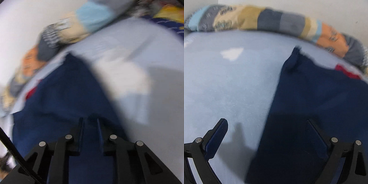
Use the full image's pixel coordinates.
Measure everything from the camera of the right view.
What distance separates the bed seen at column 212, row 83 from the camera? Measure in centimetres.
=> ~17.9 centimetres
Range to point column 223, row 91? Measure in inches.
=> ~6.8 inches
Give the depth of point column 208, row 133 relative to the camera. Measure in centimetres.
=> ~6.9 centimetres
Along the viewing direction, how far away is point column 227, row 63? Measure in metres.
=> ~0.230 metres
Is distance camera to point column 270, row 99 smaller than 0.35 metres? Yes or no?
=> Yes
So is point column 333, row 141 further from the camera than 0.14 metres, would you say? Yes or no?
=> No
